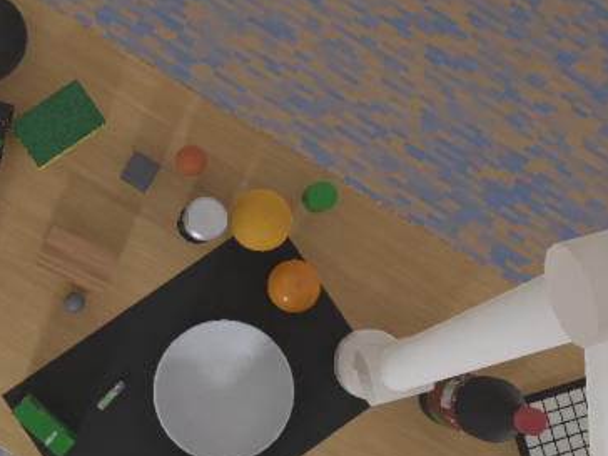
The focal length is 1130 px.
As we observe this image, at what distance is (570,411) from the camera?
1579 mm

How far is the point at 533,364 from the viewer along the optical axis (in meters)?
1.59

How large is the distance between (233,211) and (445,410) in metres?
0.36

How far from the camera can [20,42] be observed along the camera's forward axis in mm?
1467

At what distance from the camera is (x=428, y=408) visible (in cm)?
152.0

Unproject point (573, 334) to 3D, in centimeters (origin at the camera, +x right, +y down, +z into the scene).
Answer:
(17.5, 7.0, 77.3)

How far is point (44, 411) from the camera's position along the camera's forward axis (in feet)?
4.63

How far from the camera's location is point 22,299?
4.810 ft

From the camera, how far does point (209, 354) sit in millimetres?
1504

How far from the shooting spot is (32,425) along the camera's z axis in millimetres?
1390

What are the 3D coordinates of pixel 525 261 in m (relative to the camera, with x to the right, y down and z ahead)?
(0.446, 0.067, 2.388)
